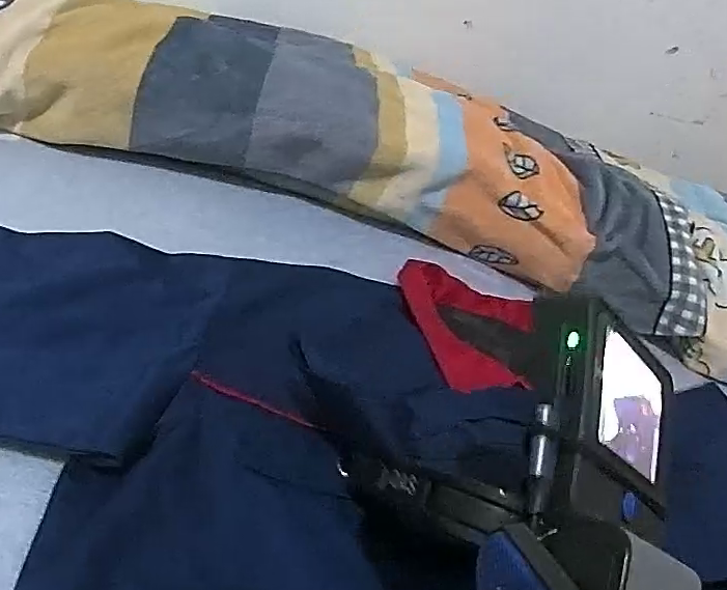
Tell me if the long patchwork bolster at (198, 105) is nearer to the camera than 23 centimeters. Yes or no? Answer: No
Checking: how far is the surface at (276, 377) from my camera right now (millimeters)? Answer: About 375 millimeters
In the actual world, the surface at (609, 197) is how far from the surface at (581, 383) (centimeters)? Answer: About 54.9 centimeters
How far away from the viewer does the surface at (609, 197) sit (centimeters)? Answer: About 69.3 centimeters
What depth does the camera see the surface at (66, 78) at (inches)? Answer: About 20.6 inches
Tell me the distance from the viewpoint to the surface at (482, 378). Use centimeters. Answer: About 47.2 centimeters
